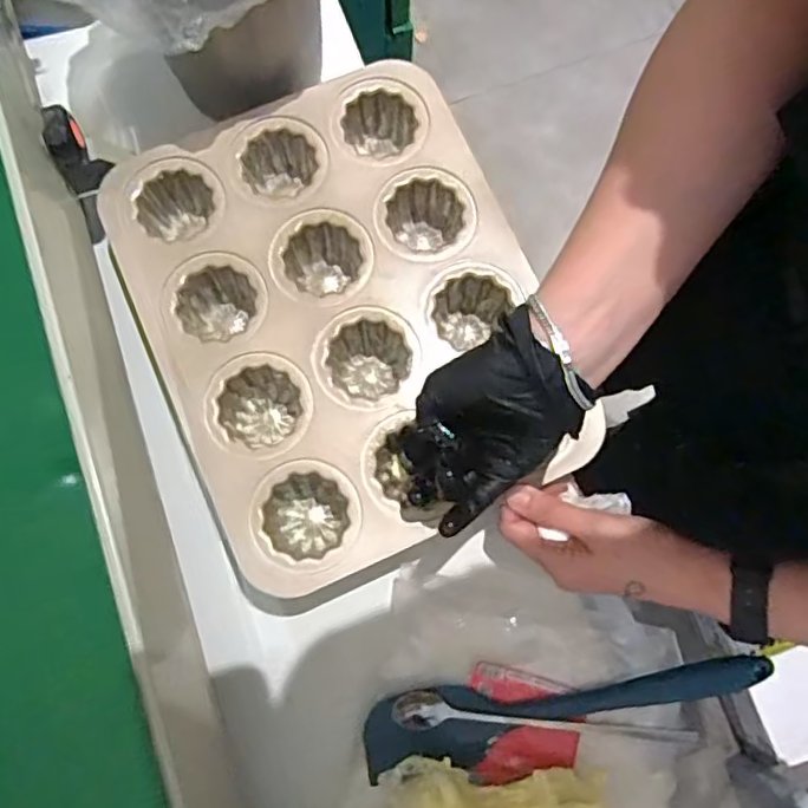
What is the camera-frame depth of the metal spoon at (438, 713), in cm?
45.0
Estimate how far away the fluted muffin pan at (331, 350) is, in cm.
48.2
